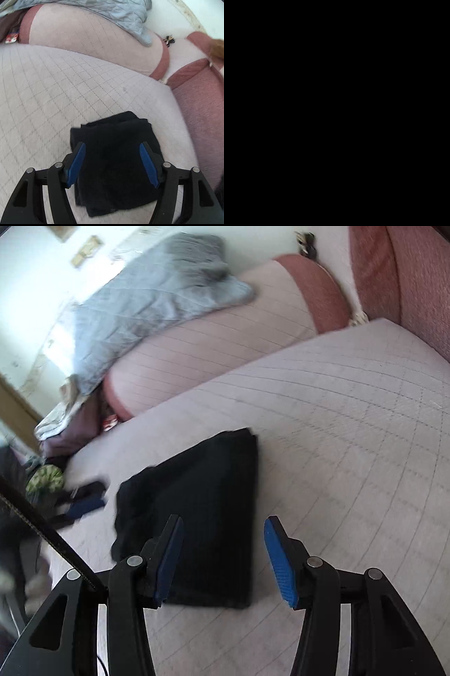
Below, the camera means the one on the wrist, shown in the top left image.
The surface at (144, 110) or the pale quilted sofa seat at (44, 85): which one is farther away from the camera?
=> That would be the surface at (144, 110).
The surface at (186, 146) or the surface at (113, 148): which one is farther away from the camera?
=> That would be the surface at (186, 146).
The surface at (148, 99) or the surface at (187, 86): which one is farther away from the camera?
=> That would be the surface at (187, 86).
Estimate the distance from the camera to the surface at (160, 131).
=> Roughly 32.7 centimetres.
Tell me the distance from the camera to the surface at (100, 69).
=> Maybe 35.4 centimetres.
